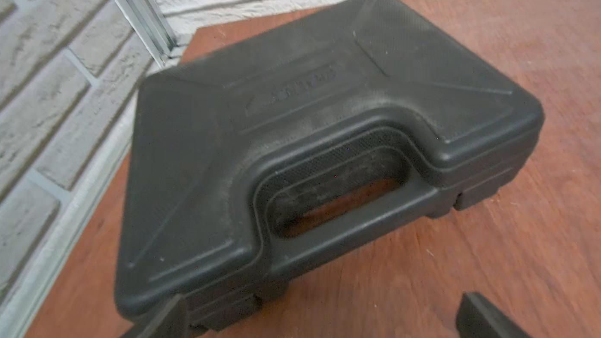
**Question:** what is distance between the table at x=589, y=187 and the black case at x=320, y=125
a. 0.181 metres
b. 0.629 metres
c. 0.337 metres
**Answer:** a

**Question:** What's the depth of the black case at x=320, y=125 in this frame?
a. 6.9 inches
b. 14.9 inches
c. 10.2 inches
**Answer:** a

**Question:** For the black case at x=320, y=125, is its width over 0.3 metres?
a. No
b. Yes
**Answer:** a

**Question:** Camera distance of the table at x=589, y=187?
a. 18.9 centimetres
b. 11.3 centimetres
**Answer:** a

